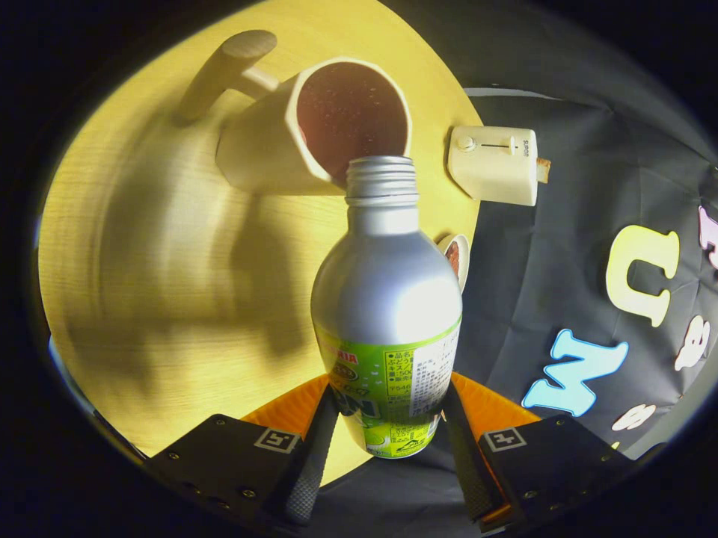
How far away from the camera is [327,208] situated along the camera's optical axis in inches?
11.14

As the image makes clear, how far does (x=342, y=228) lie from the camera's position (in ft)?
0.996

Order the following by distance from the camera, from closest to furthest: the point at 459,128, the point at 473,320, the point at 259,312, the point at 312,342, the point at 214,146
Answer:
the point at 214,146
the point at 259,312
the point at 312,342
the point at 459,128
the point at 473,320

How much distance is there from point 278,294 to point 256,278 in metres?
0.034

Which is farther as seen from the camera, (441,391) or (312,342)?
(312,342)

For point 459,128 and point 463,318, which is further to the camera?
point 463,318

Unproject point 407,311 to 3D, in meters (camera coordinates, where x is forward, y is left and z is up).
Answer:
(0.076, -0.015, -0.016)

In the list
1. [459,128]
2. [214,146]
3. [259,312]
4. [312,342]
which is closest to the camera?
[214,146]

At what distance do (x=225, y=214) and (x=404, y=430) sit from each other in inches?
9.43

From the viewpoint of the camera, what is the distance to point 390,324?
0.251 feet

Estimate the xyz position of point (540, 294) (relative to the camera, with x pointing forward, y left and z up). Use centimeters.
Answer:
(54.9, -50.7, -7.9)

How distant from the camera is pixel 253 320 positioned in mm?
236

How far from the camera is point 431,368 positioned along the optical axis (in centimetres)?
8.6

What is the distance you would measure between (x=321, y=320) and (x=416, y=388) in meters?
0.051

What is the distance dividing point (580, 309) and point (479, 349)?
1.128 ft

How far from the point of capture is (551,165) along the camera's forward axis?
1.697 feet

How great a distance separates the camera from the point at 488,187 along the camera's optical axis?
1.426 ft

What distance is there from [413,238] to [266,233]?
0.191 meters

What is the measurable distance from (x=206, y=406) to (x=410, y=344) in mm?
269

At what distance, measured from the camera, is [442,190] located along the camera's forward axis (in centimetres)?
45.4

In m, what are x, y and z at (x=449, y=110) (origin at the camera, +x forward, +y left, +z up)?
(0.436, -0.197, 0.443)

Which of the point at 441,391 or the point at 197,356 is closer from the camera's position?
the point at 441,391

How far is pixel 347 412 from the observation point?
0.107m
